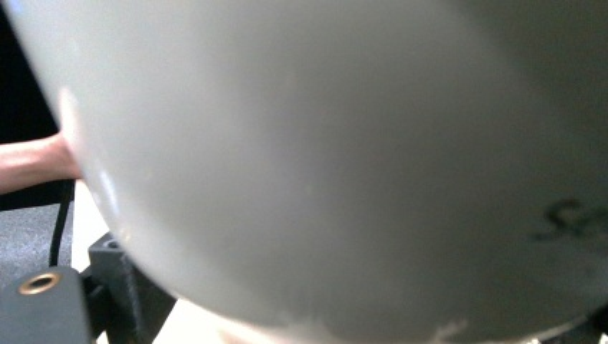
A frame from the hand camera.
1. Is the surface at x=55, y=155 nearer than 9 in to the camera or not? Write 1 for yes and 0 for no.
0
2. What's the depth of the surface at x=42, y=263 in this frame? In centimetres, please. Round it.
107 cm.
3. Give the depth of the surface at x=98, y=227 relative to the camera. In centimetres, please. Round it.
31 cm.
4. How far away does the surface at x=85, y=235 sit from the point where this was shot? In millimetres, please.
297 mm.
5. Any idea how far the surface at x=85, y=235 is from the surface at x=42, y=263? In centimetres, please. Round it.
106 cm.
